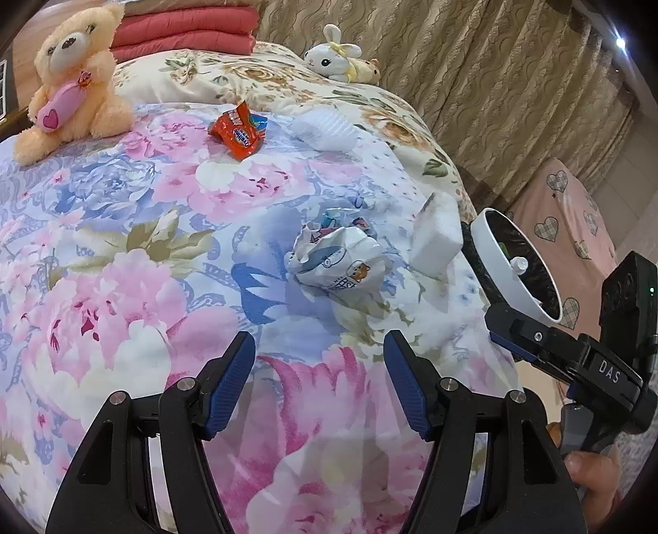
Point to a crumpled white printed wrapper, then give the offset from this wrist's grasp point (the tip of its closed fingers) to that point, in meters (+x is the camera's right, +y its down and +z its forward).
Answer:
[337, 257], offset (0.012, -0.042, 0.012)

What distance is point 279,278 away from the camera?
165mm

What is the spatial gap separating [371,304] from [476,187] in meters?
1.878

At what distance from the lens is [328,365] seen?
0.137 m

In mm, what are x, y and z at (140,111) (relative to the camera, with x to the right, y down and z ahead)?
(-273, -246, 266)

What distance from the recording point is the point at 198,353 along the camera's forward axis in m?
0.120

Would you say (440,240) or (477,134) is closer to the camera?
(440,240)

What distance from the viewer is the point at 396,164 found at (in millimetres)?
368

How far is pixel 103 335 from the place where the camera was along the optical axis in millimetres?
102

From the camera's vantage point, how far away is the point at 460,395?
0.065m

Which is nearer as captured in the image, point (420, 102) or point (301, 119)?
point (301, 119)

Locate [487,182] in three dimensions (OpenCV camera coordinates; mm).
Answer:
(1251, -642, 1470)

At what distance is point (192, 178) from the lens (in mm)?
204

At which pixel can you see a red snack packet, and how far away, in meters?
(241, 132), 0.241 meters

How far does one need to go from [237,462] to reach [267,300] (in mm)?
96

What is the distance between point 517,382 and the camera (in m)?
0.171

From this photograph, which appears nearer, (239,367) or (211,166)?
(239,367)

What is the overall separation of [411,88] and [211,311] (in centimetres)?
163.4

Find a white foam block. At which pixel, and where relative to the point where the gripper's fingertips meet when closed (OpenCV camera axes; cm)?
(438,236), offset (9.7, -6.1, 5.2)

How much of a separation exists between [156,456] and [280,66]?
30.11 inches
